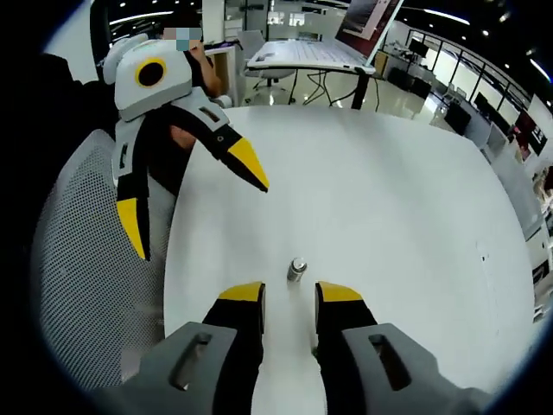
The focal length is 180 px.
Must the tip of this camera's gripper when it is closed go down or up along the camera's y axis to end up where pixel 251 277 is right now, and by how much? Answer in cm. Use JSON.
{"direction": "down", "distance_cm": 2.6}

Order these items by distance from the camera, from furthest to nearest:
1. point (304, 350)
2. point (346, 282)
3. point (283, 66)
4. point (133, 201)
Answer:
point (283, 66)
point (346, 282)
point (304, 350)
point (133, 201)

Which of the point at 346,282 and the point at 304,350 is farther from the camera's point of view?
the point at 346,282

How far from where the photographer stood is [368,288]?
0.196 m

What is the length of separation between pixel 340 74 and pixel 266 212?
396.7cm

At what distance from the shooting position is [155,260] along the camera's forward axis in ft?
0.660

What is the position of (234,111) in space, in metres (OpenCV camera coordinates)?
(-0.125, -0.239, 0.419)

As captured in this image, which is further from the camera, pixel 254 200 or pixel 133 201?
pixel 254 200

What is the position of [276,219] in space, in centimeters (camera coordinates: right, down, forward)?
(-1.0, 2.1, 24.9)

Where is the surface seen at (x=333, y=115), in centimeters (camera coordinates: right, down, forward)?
(13.2, -22.9, 42.4)

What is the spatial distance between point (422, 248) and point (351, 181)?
170 mm

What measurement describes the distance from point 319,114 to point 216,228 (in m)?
0.368

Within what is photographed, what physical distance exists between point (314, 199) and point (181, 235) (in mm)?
201

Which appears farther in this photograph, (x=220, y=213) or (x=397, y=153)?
(x=397, y=153)

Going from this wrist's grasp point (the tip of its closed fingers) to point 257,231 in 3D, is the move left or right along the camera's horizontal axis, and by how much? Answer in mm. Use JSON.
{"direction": "left", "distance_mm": 37}

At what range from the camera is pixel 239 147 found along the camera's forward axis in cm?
14.7

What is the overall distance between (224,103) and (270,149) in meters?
0.754

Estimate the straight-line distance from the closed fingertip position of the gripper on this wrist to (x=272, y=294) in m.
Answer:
0.080

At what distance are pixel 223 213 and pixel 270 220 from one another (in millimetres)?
69

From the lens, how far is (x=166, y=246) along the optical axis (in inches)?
8.79

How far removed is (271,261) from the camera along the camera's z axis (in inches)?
8.44

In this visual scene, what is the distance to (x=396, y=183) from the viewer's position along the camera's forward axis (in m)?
0.300

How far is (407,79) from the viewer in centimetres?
301.3

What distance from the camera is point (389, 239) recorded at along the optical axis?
0.235m

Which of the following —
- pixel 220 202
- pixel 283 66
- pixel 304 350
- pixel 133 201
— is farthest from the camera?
pixel 283 66

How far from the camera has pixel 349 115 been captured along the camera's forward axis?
1.421 ft

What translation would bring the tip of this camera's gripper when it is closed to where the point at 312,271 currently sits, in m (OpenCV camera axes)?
(0.031, 0.020, 0.084)
